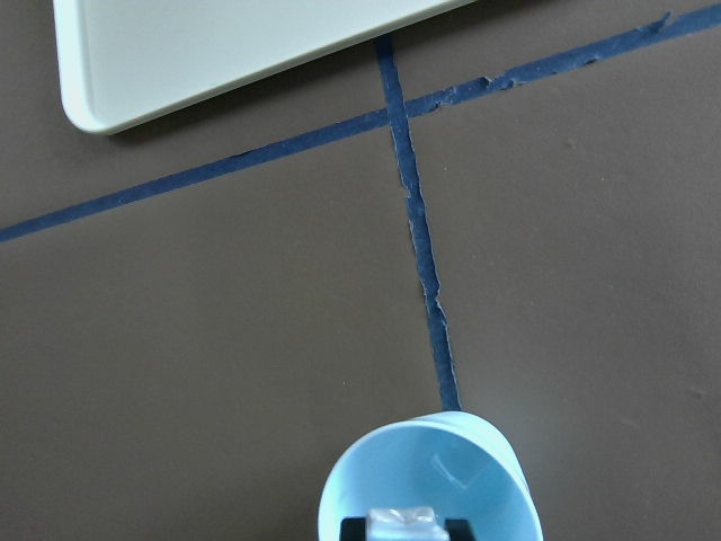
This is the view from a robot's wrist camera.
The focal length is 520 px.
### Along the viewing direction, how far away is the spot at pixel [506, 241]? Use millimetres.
approximately 257 mm

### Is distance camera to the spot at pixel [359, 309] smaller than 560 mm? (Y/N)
Y

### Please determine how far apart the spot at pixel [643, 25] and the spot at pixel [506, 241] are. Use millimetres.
approximately 120 mm

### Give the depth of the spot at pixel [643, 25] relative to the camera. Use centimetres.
approximately 24.5 cm

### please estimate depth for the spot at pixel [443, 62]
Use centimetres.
approximately 27.5 cm

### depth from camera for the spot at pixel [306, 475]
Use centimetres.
approximately 27.9 cm

